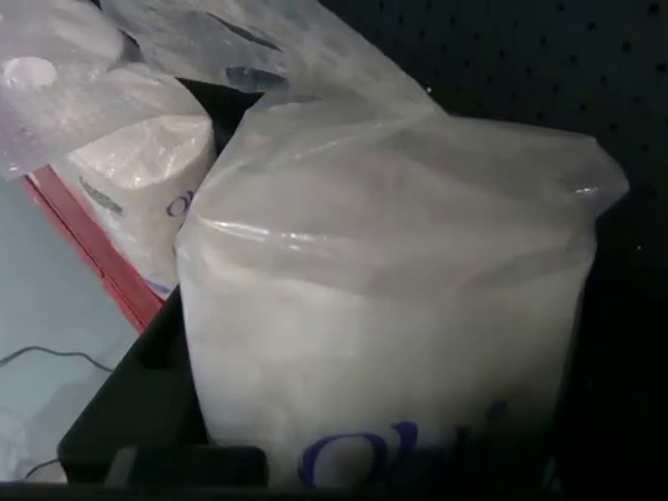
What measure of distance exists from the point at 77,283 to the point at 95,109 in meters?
1.359

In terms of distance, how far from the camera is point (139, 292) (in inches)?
14.90

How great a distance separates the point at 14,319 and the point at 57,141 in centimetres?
137.7

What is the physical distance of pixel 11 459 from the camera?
3.834 ft

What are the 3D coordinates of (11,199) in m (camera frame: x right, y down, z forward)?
(-0.983, -0.155, 1.396)

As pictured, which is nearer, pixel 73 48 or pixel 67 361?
pixel 73 48

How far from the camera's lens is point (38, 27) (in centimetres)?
24.4

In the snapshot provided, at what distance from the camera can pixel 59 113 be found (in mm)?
212

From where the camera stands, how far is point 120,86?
0.229 meters

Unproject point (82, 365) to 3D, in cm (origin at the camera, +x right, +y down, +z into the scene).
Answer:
(-72.1, 33.0, 131.5)

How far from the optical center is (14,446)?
46.56 inches

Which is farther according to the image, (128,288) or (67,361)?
(67,361)

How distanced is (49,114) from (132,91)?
0.129 ft

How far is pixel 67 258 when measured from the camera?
1395 millimetres

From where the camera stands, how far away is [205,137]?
0.733ft

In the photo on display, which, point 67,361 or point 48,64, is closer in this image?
point 48,64
